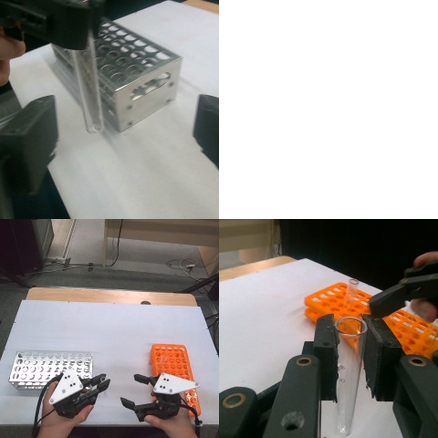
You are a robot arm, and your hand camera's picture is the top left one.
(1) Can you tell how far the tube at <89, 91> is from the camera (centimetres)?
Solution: That's 12.6 centimetres.
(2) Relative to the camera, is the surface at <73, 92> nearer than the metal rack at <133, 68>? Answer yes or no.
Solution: No
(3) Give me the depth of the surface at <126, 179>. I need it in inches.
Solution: 8.7 inches, roughly.
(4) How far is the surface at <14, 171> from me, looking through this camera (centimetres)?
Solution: About 7.2 centimetres.
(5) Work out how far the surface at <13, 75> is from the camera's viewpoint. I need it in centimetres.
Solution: I'd say 39.9 centimetres.
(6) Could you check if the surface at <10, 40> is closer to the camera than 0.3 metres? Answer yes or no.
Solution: Yes
